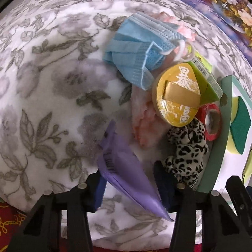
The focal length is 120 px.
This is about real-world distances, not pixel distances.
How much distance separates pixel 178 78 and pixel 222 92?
85mm

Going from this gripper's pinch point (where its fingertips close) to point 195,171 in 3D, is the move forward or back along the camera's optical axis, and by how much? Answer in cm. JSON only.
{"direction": "back", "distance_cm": 3.2}

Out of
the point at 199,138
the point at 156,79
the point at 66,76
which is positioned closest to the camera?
the point at 156,79

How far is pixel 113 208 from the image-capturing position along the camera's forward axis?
0.119 metres

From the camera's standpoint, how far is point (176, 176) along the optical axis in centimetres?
10.2

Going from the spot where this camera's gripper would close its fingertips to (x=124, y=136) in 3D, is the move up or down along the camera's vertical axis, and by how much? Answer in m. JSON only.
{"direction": "up", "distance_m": 0.032}

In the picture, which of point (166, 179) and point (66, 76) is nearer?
point (166, 179)

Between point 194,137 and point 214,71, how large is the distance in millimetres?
174

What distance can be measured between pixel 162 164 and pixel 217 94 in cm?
10.3

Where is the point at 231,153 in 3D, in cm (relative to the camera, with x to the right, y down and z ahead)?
(20.4, 5.0, 15.9)

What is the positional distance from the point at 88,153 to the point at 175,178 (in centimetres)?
8.9

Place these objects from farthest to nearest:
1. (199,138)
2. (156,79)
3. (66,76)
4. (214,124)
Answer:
(214,124) > (66,76) > (199,138) > (156,79)

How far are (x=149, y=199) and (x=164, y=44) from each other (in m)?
0.123

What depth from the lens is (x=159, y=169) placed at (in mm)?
97

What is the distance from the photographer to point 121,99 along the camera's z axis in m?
0.130

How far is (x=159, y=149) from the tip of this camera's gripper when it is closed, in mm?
38

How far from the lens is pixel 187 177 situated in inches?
4.03

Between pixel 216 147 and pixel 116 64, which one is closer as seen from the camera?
pixel 116 64

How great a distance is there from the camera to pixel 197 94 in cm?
8.6

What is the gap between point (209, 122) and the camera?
0.502 feet

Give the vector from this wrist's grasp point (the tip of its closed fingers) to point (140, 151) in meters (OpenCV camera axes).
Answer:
(0.011, -0.014, 0.002)

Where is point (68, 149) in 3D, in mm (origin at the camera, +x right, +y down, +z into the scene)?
(-63, 25, 117)

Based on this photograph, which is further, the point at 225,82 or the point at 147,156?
the point at 225,82

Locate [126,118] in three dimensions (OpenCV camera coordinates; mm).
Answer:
(1, -8, 130)

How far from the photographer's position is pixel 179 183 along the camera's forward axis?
0.246 ft

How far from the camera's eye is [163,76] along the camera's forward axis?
7.1 cm

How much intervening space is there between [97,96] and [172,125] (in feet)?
0.276
